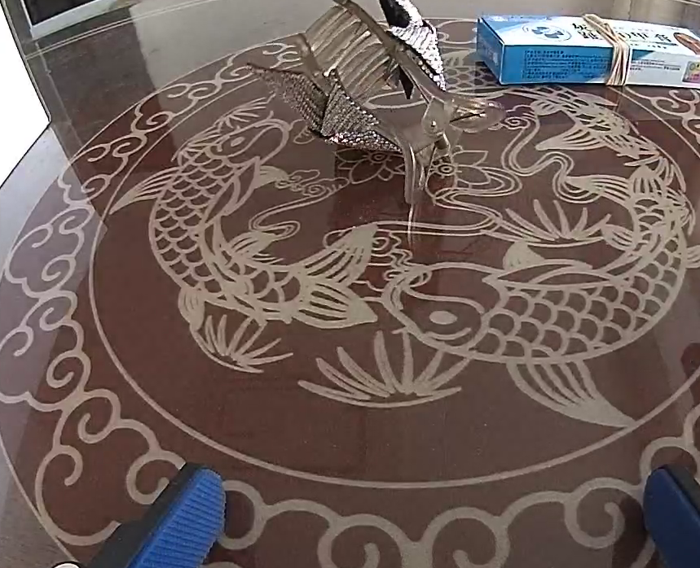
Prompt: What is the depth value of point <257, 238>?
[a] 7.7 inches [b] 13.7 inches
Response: [a]

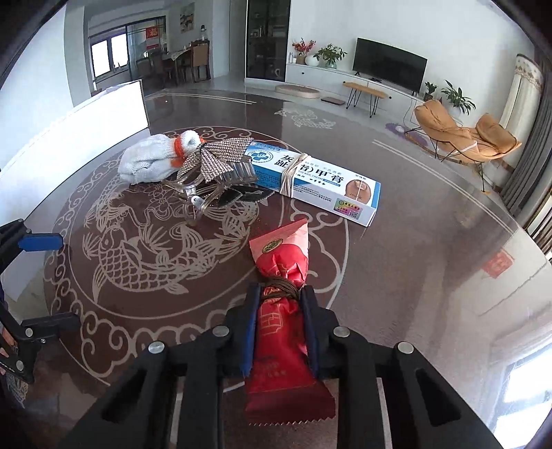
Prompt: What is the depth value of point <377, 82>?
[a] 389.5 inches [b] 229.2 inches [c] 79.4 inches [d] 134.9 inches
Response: [c]

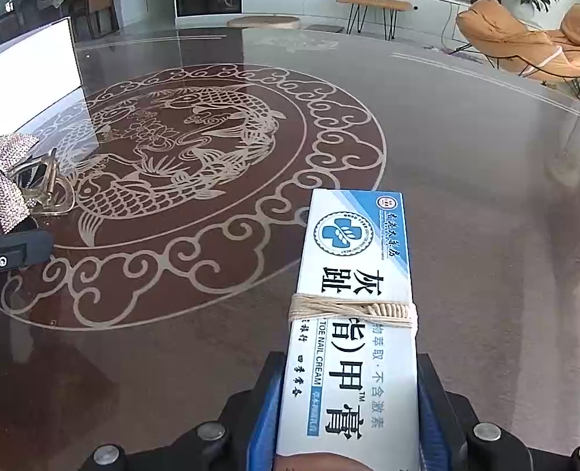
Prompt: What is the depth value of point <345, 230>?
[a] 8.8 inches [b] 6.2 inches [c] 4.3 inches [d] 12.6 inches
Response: [b]

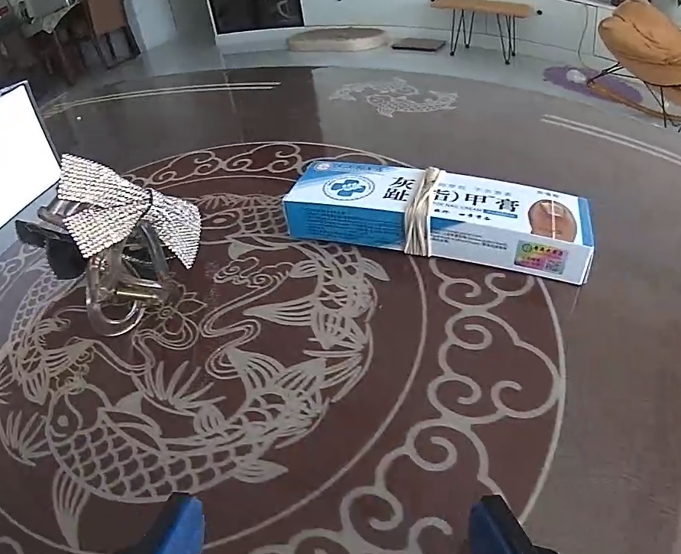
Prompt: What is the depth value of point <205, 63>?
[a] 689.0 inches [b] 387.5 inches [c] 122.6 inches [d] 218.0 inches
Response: [c]

